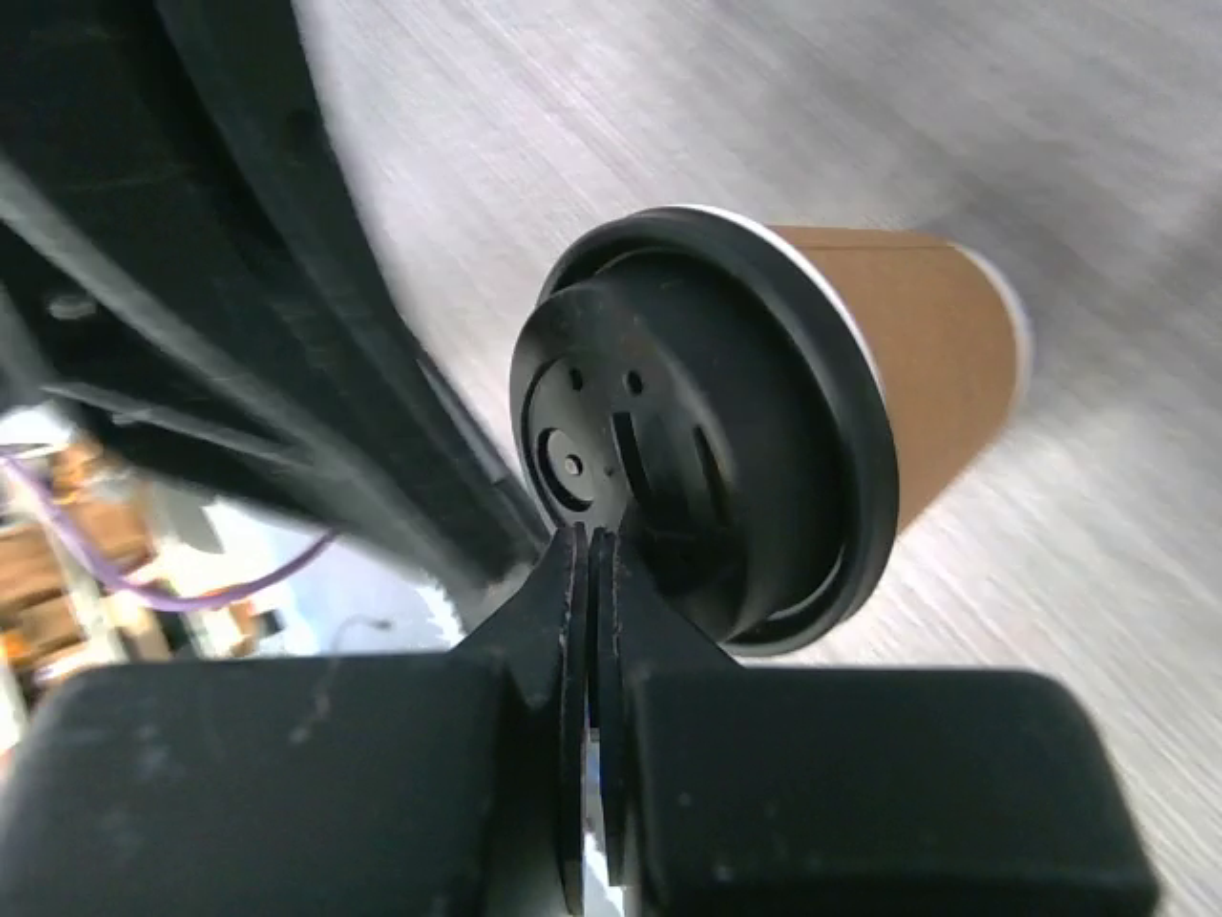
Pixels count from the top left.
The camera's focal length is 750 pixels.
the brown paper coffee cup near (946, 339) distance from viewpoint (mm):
140
